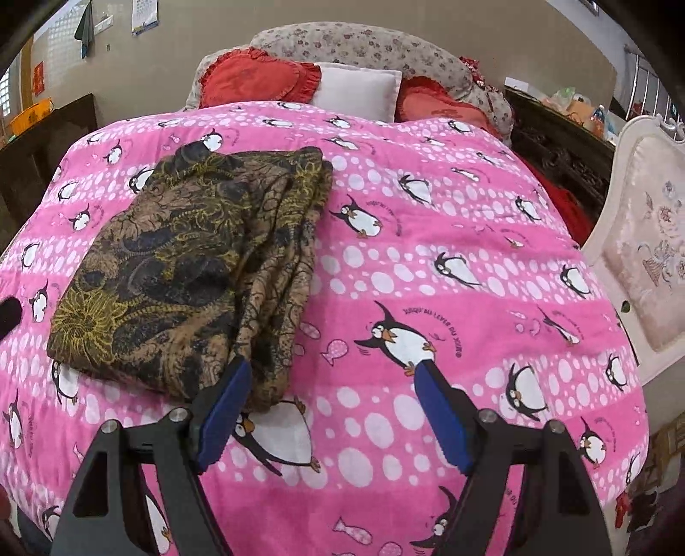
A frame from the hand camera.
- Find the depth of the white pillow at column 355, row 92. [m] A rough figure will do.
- ~0.66 meters
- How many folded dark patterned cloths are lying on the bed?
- There is one folded dark patterned cloth on the bed.
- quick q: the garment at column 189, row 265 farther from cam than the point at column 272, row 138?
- no
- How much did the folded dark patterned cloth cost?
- Can't tell from the photo.
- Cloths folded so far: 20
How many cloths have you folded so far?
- 20 cloths
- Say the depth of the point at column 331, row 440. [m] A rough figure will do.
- ~0.14 meters
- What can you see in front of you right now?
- I see a bed with a pink penguin-print cover, a folded dark cloth with a yellowish pattern lying on it, pillows at the far end, and my gripper's fingers in the foreground.
